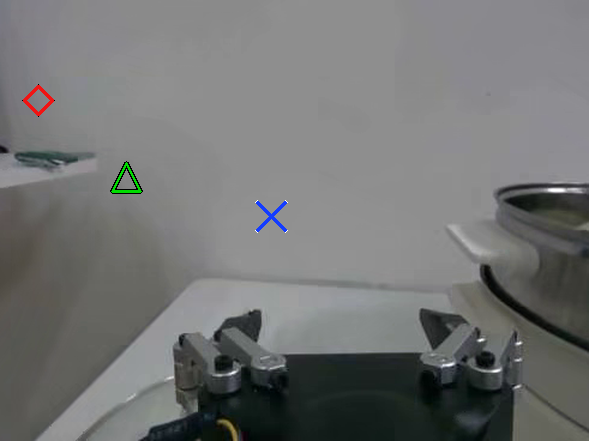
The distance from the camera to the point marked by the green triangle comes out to 68.8 cm.
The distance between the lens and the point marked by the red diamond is 67.5 cm.
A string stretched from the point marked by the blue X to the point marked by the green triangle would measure 25.6 cm.
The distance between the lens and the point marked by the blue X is 66.7 cm.
